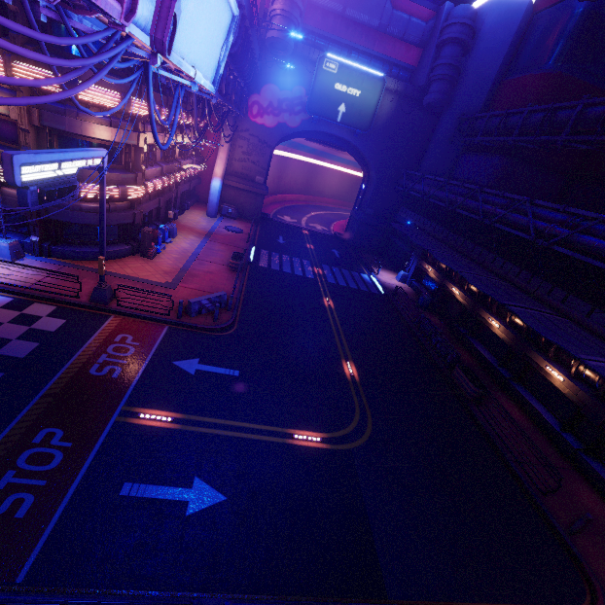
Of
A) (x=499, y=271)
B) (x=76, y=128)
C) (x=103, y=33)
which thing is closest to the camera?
(x=103, y=33)

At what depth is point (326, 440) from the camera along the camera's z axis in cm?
1231

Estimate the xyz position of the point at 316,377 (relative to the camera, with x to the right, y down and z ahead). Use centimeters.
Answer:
(69, 376, 1554)

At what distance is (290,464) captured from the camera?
10.9 m

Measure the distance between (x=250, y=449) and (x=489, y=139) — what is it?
3244 centimetres

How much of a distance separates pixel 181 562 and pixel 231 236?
88.3 feet

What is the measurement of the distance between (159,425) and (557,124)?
30916 mm

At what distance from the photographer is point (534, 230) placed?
17846 millimetres

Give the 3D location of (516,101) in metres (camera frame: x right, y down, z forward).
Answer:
(19.93, -18.76, 29.10)

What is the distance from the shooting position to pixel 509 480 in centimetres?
1318

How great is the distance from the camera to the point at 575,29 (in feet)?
83.5

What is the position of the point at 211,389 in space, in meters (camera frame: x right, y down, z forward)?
(-3.79, 3.62, 12.94)

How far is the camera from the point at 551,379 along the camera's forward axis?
16.7m

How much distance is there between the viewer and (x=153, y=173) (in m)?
22.3

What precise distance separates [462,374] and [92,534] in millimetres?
17683

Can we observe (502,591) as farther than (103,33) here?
Yes

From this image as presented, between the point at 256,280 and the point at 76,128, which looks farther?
the point at 256,280

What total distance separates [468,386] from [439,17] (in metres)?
37.4

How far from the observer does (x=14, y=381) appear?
10723 mm

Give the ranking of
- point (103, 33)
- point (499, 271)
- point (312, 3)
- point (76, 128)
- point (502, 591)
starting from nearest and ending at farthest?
1. point (103, 33)
2. point (502, 591)
3. point (76, 128)
4. point (499, 271)
5. point (312, 3)

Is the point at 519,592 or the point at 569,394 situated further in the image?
the point at 569,394

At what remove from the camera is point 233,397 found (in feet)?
42.4

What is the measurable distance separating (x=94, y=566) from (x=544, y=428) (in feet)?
65.2
